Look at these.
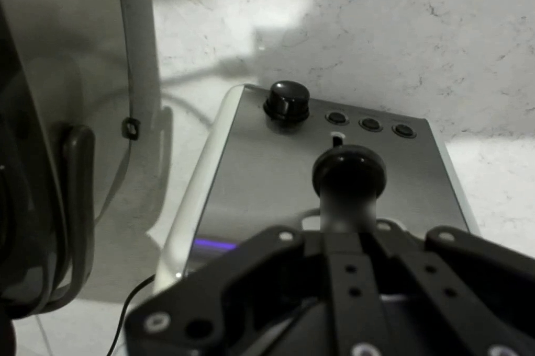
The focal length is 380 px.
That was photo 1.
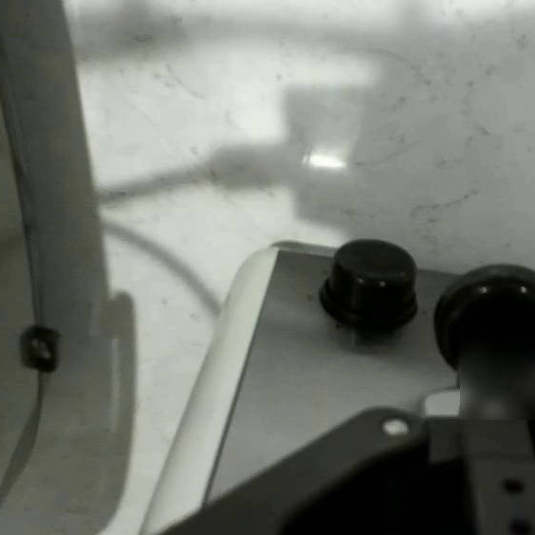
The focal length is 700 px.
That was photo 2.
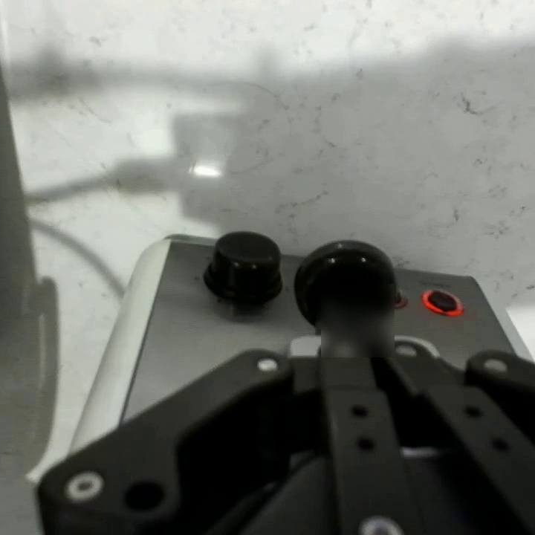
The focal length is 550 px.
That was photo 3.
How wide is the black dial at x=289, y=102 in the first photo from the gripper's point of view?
26 millimetres

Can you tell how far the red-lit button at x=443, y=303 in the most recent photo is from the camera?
210 millimetres

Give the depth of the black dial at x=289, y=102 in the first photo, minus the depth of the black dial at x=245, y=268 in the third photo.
40 millimetres

